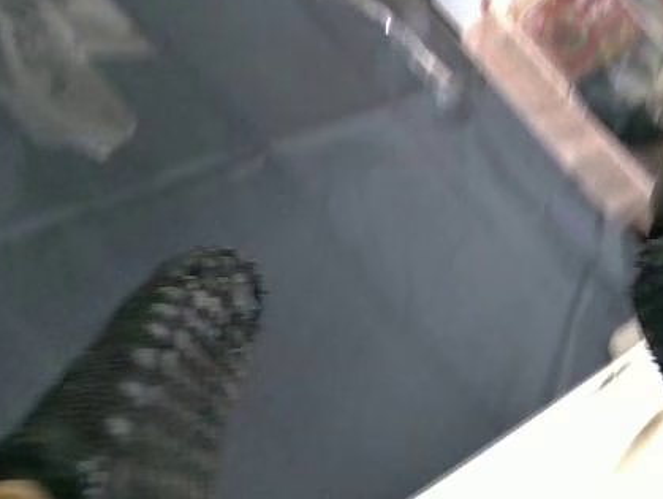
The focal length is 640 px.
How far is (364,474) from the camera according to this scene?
0.923ft

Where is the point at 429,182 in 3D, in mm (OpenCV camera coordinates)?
(80, -54, 515)

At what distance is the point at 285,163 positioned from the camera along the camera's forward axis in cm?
38.9

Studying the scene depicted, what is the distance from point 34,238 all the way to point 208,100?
0.156 m

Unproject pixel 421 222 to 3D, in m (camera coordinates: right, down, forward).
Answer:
(0.067, -0.020, 0.464)

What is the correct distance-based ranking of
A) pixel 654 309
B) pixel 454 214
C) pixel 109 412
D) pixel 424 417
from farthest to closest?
pixel 454 214 > pixel 424 417 > pixel 654 309 > pixel 109 412

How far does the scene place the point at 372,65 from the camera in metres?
0.586

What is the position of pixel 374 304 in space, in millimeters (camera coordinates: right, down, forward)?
(25, 31, 364)

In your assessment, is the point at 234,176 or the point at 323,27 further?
the point at 323,27

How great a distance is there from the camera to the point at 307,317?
12.60 inches

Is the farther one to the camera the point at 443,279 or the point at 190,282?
the point at 443,279

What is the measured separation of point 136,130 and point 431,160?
292 mm

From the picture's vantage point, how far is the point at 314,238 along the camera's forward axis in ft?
1.194

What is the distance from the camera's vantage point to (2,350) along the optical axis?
0.215m

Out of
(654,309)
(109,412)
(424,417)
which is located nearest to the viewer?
(109,412)

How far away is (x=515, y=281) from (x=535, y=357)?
0.078 m

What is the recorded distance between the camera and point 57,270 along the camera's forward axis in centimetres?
24.4

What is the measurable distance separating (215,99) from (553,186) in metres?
0.500

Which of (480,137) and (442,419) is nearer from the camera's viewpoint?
(442,419)

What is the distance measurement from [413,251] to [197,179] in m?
0.166

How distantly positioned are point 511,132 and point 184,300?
741 mm

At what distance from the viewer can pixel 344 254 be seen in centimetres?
37.5

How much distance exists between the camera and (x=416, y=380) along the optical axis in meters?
0.347
